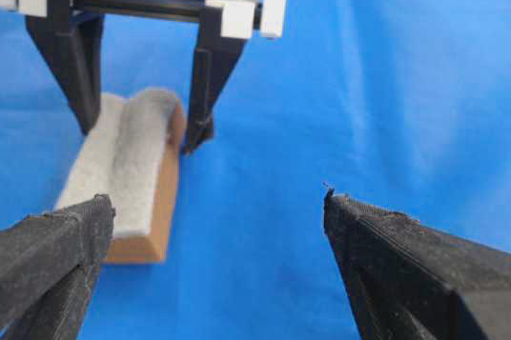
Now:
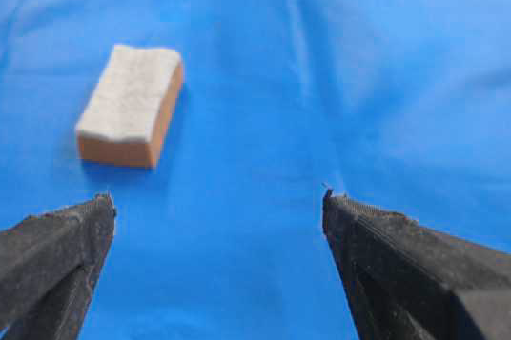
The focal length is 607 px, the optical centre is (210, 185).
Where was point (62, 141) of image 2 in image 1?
hidden
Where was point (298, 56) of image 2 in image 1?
[351, 81]
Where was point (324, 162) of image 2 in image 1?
hidden
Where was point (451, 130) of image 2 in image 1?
out of view
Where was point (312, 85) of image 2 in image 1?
[370, 131]
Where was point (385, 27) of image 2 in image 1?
[469, 32]
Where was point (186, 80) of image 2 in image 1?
hidden
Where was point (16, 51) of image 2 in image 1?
out of view
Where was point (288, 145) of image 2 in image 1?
hidden
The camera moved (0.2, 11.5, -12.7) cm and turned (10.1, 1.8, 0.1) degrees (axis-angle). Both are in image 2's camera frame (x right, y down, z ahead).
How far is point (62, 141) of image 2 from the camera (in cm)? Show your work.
Match in image 1: hidden, so can't triangulate
Estimated depth ≈ 46.2 cm
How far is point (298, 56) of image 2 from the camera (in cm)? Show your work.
Match in image 1: (351, 81)
Lens distortion: small
Without the rotation = (351, 81) rotated by (-10.1, -1.8, -0.1) degrees = (329, 189)
Shift in y = 189 - 56 = 133 px
Pixels from centre = 189 - 185 = 4 px
Depth = (focal length · move down - pixels from centre · move ahead) / shift = (607 · 11.5 - 4 · (-12.7)) / 133 = (6980.5 - (-50.8)) / 133 = 7031.3 / 133 = 52.9 cm
